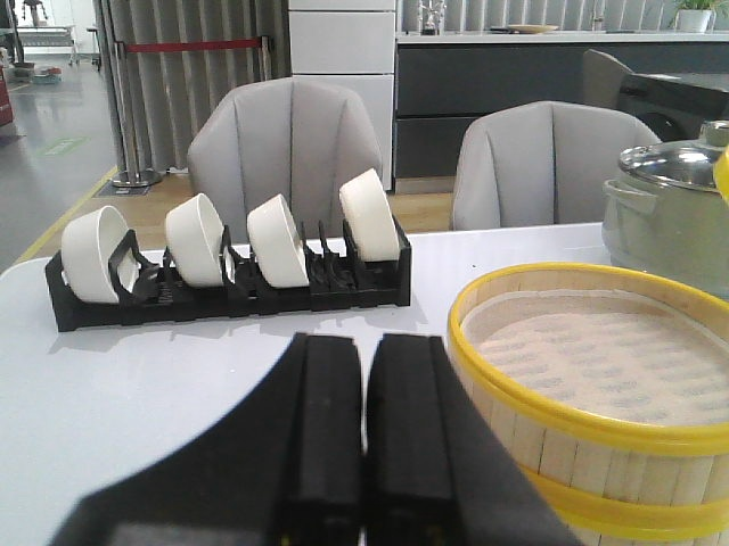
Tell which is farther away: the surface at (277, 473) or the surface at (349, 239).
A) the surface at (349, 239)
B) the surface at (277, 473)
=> A
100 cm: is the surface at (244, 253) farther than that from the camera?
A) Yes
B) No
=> B
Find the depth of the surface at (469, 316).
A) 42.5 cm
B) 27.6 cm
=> A
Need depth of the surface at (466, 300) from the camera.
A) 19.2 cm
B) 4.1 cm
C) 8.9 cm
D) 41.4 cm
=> D
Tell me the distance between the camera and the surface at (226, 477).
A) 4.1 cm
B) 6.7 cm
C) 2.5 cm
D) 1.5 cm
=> B
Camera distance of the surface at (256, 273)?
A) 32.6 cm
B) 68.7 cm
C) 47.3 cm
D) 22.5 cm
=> B
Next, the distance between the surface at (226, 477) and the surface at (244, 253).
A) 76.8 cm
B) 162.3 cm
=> A
